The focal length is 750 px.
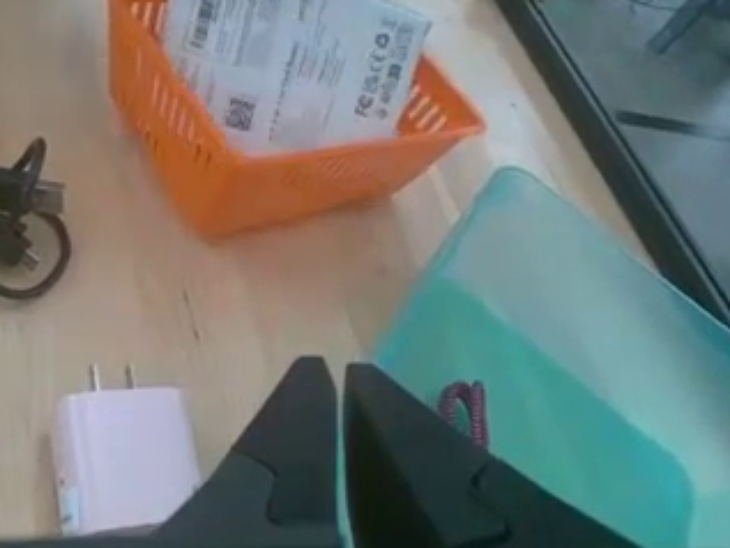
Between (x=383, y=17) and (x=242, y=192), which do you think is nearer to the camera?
(x=242, y=192)

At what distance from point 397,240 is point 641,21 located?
3474 mm

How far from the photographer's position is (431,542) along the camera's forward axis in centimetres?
6.7

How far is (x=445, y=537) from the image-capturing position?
64mm

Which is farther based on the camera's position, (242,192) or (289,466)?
(242,192)

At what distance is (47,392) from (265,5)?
18.1 cm

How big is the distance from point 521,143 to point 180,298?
11.22 inches

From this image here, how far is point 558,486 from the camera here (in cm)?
33.9

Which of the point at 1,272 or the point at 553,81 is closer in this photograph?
the point at 1,272

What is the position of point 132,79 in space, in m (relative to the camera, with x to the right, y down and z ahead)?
(-0.100, -0.083, 0.314)

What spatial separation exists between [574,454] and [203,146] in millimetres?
218

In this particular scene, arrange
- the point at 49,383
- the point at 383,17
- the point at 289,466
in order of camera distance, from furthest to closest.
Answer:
1. the point at 383,17
2. the point at 49,383
3. the point at 289,466

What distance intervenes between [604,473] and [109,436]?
0.24 metres

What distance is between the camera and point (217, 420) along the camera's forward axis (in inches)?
10.62

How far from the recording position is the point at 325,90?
13.38 inches

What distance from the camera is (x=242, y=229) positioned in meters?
0.33

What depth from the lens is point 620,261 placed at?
352 millimetres

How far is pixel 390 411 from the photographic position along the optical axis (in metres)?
0.09

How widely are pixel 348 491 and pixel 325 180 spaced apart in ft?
0.80

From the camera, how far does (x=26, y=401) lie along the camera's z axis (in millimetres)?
236

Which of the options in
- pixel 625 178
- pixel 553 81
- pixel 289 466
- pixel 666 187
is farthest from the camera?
pixel 666 187

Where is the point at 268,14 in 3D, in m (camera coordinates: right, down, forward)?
(-0.041, -0.109, 0.316)

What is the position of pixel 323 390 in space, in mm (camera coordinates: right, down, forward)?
(-5, 14, 93)
